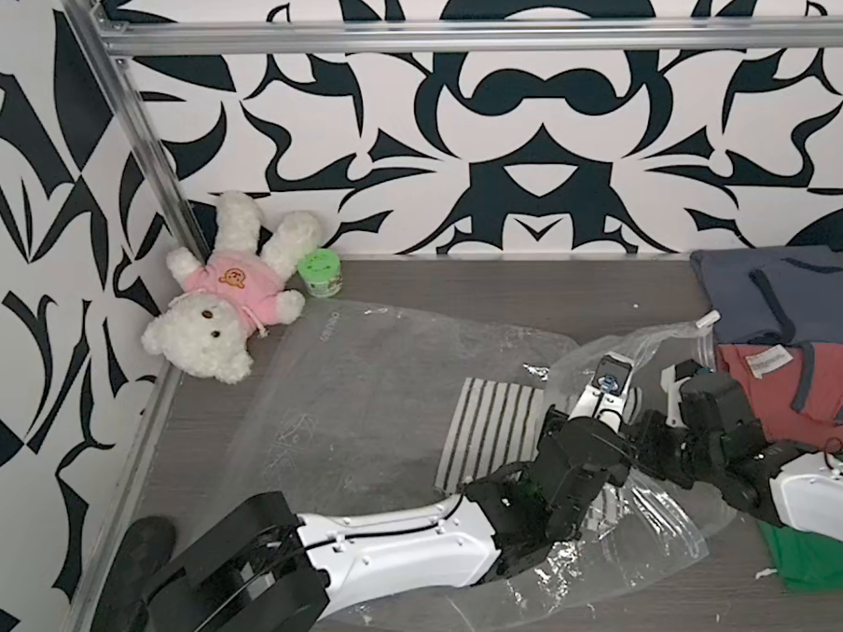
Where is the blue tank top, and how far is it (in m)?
(780, 294), 1.149 m
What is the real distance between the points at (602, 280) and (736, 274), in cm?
21.8
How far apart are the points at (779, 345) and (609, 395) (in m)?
0.504
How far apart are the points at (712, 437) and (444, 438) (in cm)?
40.6
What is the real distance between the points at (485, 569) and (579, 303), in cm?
63.2
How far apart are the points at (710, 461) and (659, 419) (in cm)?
10.8
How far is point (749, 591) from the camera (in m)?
0.875
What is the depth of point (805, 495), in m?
0.636
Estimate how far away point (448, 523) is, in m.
0.573
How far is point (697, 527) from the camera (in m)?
0.734
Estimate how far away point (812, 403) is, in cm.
102.7
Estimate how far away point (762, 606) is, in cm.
86.5
